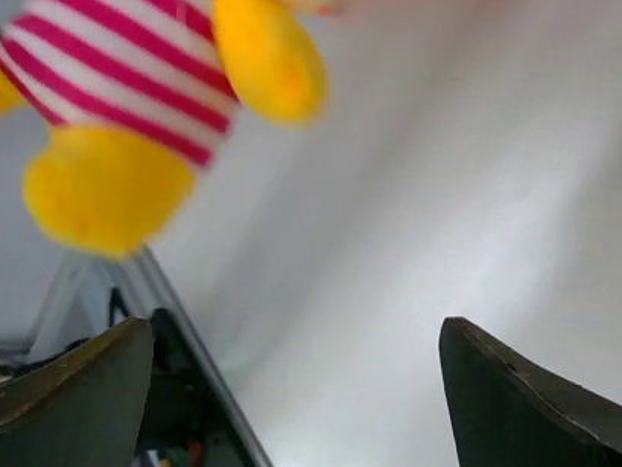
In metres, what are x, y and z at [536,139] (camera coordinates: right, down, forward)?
(0.124, -0.052, 0.329)

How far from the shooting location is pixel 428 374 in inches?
14.20

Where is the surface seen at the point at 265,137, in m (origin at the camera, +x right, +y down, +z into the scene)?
(-0.038, -0.079, 0.494)

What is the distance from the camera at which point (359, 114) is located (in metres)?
0.423

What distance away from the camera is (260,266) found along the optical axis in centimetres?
48.0

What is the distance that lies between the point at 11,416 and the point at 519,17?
34.3 cm

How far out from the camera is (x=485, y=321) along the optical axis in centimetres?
33.8

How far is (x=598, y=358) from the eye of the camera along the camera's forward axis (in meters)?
0.293

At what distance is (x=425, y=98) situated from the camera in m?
0.385

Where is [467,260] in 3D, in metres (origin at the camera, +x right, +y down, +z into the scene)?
(0.092, 0.016, 0.351)

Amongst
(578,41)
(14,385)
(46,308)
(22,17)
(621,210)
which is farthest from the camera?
(46,308)

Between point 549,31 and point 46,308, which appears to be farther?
point 46,308

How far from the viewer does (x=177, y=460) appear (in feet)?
1.710

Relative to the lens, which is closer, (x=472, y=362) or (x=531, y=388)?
(x=531, y=388)

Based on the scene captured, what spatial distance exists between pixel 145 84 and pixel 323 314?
287 mm

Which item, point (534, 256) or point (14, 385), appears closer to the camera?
point (14, 385)

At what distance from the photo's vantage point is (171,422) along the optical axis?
479 millimetres

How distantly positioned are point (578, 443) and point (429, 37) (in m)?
0.351

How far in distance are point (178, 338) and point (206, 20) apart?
0.415 m

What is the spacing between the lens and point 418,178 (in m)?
0.382

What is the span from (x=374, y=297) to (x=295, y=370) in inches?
3.61

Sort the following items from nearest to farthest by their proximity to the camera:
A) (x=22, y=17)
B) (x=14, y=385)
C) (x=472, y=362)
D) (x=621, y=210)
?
(x=14, y=385) → (x=472, y=362) → (x=22, y=17) → (x=621, y=210)

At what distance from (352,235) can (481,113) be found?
0.120 m
